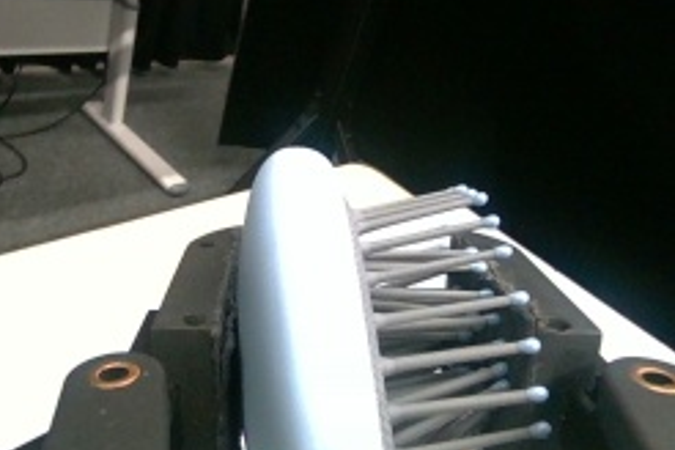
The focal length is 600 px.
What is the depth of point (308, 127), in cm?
152.5
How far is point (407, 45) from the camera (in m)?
1.420
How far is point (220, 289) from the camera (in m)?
0.087
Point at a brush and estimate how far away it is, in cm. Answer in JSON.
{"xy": [410, 344], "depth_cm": 8.9}
